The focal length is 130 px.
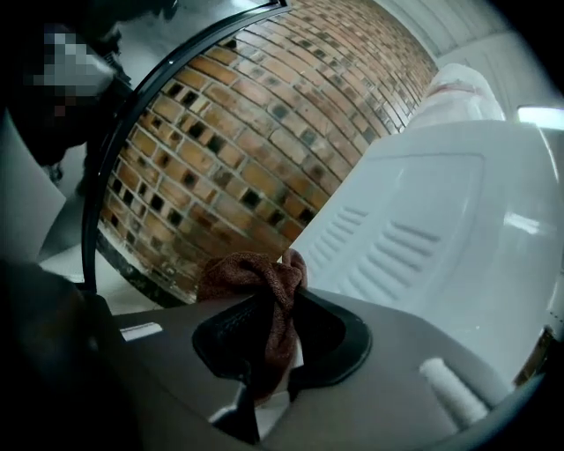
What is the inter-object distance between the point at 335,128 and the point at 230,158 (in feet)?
1.031

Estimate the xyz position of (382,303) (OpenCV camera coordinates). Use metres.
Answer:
(0.073, 0.060, 0.076)

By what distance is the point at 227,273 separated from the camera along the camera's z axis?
9.7cm

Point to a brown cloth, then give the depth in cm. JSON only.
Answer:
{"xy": [256, 282], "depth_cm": 9.6}

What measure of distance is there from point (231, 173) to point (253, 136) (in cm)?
11.4

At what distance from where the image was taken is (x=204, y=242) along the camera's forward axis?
0.355 metres

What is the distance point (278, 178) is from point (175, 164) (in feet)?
0.948

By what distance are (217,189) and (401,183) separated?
0.377 metres

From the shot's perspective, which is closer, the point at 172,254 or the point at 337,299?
the point at 337,299

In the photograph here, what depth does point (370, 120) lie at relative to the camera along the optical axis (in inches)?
13.47

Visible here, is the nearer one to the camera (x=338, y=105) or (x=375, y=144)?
(x=375, y=144)

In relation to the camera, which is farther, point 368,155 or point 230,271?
point 368,155

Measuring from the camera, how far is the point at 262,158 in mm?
327

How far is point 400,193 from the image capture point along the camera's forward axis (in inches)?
4.48

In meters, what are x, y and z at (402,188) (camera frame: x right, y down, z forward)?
(0.127, -0.036, 0.114)

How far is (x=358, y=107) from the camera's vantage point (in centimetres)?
32.5

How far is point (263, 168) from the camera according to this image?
0.335m

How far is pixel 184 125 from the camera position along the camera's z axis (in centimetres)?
26.3
